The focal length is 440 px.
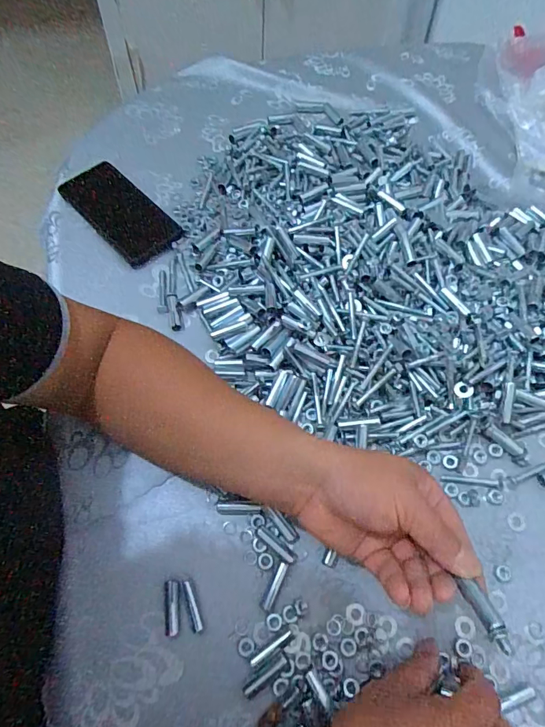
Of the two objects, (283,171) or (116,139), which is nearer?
(283,171)

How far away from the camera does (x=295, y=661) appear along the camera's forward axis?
1.120 ft

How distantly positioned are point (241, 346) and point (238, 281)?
7.9 centimetres

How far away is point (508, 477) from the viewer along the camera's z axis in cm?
41.1

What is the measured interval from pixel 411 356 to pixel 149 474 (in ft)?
0.896

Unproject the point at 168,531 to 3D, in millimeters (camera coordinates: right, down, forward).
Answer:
(-91, 147, 383)

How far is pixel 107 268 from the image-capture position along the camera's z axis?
1.677ft

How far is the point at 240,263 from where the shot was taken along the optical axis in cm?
48.7

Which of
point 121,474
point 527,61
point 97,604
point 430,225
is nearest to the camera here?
point 97,604

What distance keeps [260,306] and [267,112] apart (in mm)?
336

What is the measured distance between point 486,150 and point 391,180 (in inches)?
6.73

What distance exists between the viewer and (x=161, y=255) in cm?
50.6

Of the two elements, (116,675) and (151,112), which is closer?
(116,675)

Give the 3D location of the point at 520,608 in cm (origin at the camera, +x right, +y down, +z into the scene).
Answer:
(20.6, 20.3, 36.4)

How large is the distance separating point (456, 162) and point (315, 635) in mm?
581

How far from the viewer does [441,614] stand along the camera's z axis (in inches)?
14.18

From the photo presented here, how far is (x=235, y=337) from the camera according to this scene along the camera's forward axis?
45.0 centimetres

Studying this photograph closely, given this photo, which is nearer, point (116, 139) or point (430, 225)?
point (430, 225)

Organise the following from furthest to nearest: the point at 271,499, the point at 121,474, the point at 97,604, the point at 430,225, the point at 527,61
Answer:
the point at 527,61
the point at 430,225
the point at 121,474
the point at 97,604
the point at 271,499

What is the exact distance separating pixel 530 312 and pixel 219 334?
314mm

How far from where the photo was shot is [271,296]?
46.8cm

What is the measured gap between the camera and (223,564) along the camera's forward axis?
0.374 m

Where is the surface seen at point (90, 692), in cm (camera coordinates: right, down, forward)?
(-13.8, 25.0, 33.3)
